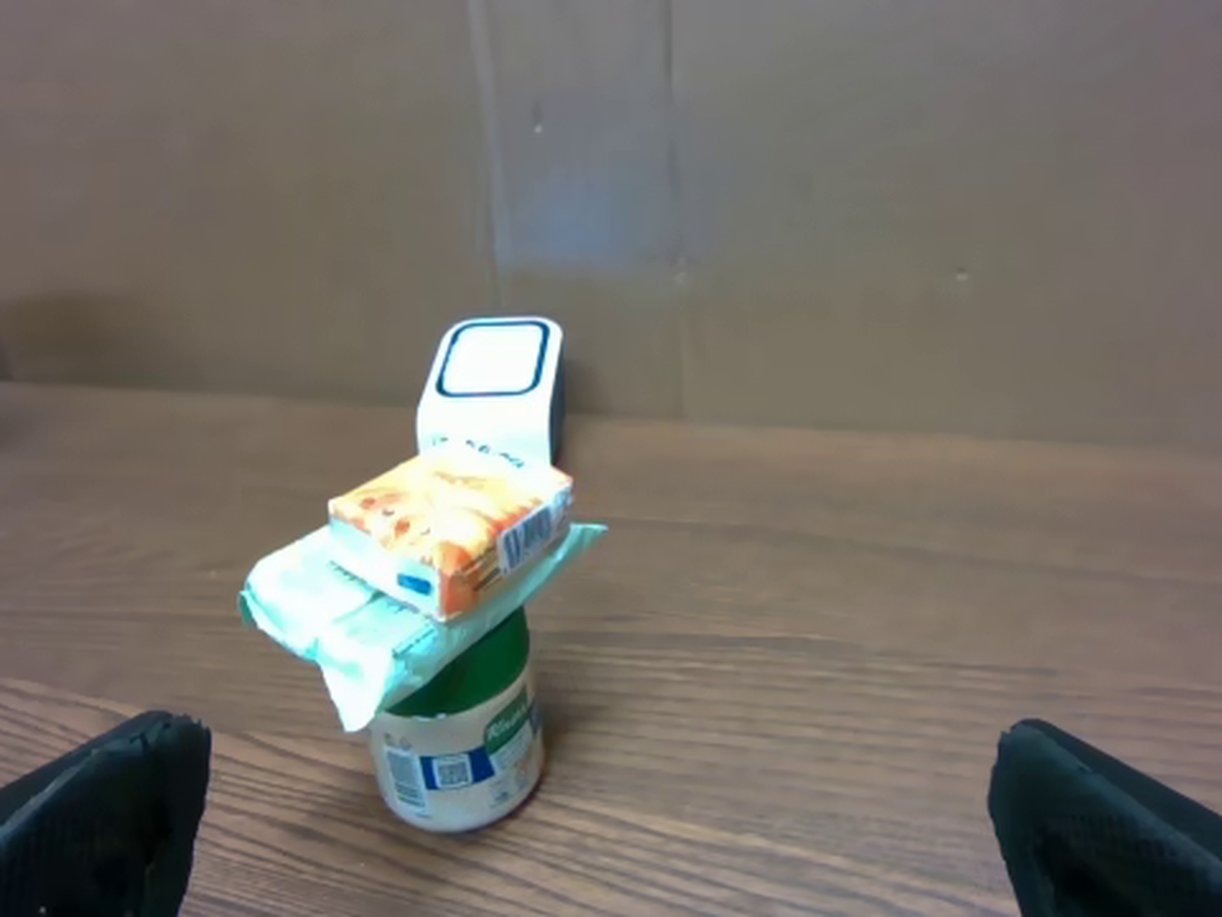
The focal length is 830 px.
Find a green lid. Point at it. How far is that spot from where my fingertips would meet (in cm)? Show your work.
Where the fingertips would meet: pixel (599, 758), depth ≈ 9.5 cm
Green lid: pixel (487, 666), depth ≈ 28.9 cm
Forward = object depth − fingertip depth = 28.9 − 9.5 = 19.4 cm
Right of the fingertips ≈ -4.0 cm
Down from the fingertips ≈ 3.9 cm
Total distance = √(forward² + right² + down²) = √(19.4² + (-4.0)² + 3.9²) = 20.2 cm
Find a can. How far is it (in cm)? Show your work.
Location: (459, 755)
Edge pixels: (390, 803), (532, 697)
Size in the image = √((532 − 390)² + (803 − 697)²) = 177 px
Physical size ≈ 6.7 cm
Distance = focal length × physical size / size in the image = 830 × 6.7 / 177 = 31.4 cm
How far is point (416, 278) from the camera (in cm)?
68.7
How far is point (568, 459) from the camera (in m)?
0.603
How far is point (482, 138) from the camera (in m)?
0.616
